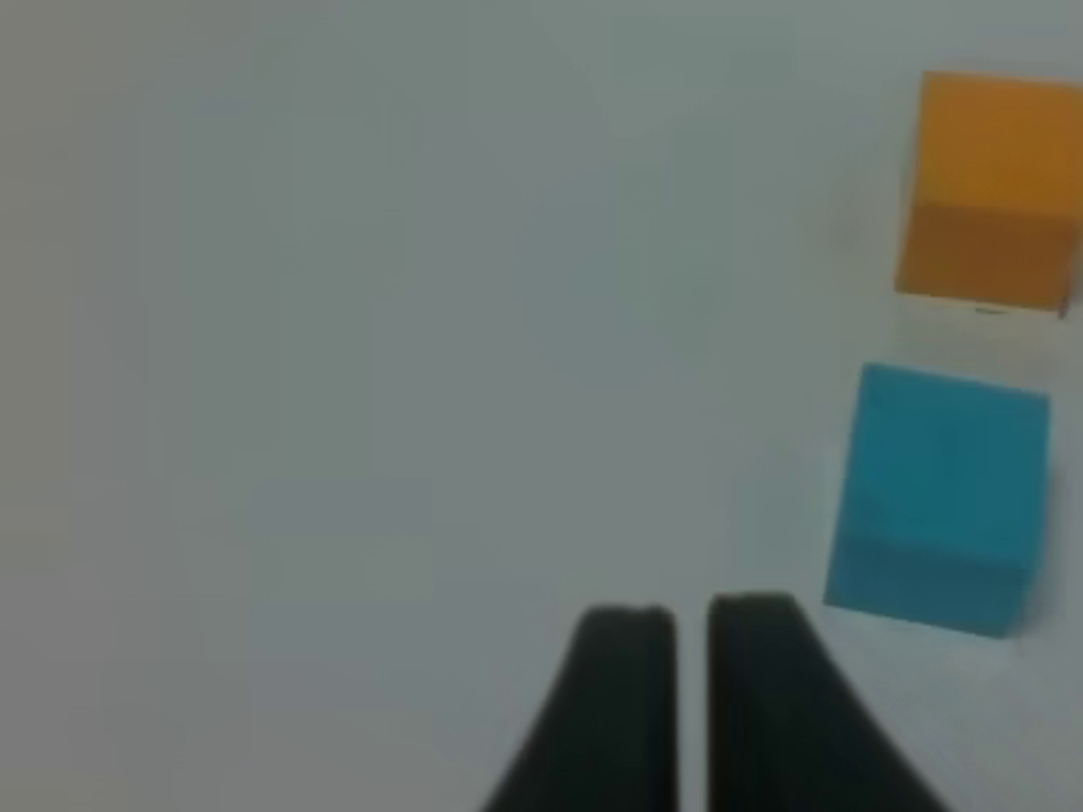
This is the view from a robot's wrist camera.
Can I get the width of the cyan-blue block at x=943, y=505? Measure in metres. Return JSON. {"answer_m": 0.040}
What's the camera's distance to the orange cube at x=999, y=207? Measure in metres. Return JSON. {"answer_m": 0.392}
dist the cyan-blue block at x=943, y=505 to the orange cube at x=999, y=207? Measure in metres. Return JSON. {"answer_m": 0.078}
